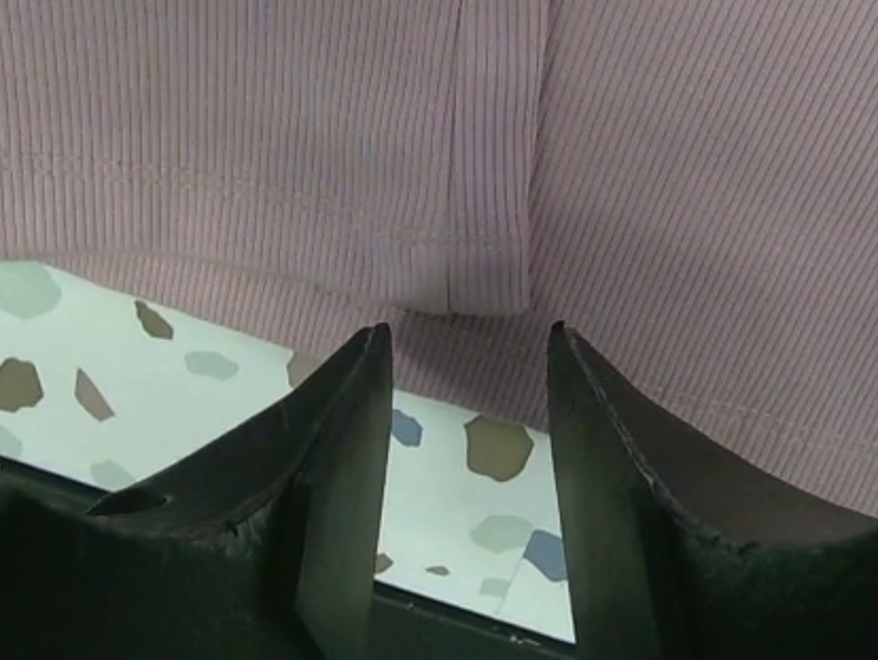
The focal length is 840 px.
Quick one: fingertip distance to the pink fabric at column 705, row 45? 6.5 centimeters
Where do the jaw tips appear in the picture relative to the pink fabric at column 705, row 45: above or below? below
